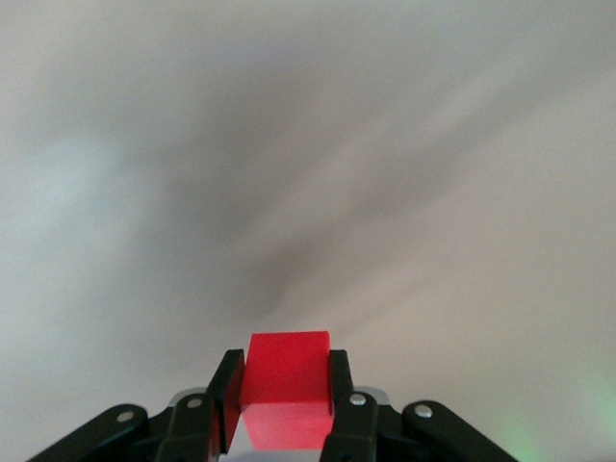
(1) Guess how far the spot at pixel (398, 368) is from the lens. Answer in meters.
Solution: 0.340
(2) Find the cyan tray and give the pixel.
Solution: no cyan tray visible
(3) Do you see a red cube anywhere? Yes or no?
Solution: yes
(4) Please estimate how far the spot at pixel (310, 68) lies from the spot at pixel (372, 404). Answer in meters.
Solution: 0.159
